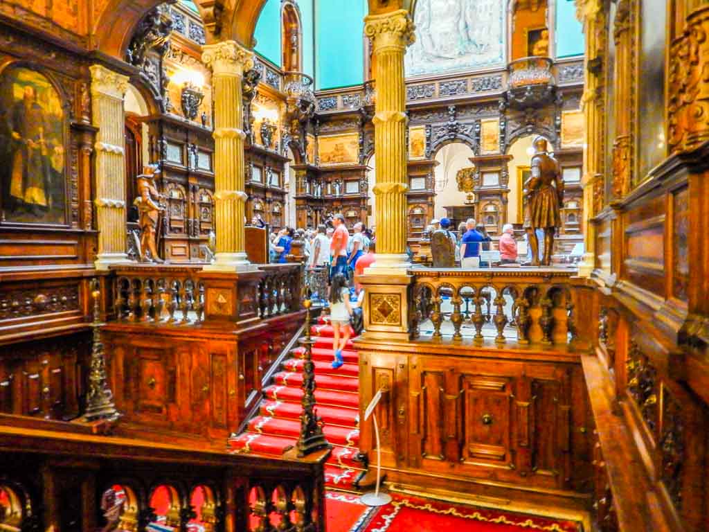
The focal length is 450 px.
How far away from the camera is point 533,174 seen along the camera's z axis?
16.7 ft

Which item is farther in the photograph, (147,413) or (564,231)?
(564,231)

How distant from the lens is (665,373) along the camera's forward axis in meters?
1.17

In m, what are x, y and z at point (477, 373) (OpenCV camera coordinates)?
(1.29, 1.13, 4.71)

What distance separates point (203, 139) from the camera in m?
11.5

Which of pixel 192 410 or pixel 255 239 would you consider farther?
pixel 255 239

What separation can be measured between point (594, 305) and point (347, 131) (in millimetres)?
13912

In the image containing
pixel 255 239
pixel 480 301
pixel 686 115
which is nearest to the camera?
pixel 686 115

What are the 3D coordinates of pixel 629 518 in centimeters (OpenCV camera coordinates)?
(92, 84, 149)

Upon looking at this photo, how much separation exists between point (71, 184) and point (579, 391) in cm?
716

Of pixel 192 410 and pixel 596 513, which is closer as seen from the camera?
pixel 596 513

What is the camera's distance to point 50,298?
6.18m

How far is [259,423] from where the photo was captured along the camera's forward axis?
19.4 ft

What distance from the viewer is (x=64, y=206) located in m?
6.47

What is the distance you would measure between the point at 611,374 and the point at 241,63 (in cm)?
581

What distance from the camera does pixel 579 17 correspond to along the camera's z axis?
493 centimetres

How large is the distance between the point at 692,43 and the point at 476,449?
14.6 ft

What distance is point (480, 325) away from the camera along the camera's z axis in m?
4.87

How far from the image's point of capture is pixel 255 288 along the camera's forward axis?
6.30 meters

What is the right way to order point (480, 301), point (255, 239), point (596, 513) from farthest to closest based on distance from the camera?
1. point (255, 239)
2. point (480, 301)
3. point (596, 513)

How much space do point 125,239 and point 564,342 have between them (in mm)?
6521

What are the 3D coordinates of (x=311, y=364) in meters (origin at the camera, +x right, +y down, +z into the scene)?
(-0.42, 0.96, 4.39)

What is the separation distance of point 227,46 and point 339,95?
11.3 metres
